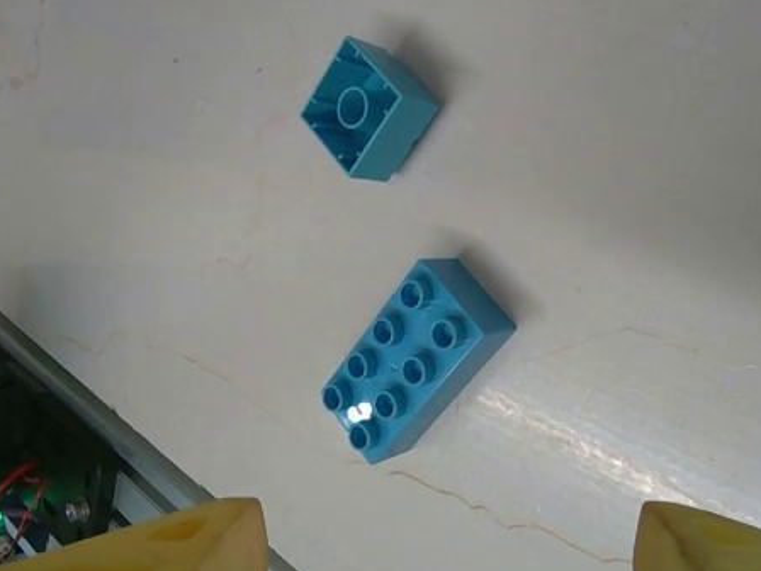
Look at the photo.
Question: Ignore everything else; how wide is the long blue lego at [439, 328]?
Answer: 1.4 inches

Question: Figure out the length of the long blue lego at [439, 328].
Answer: 2.5 inches

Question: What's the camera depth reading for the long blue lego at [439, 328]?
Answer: 7.7 inches

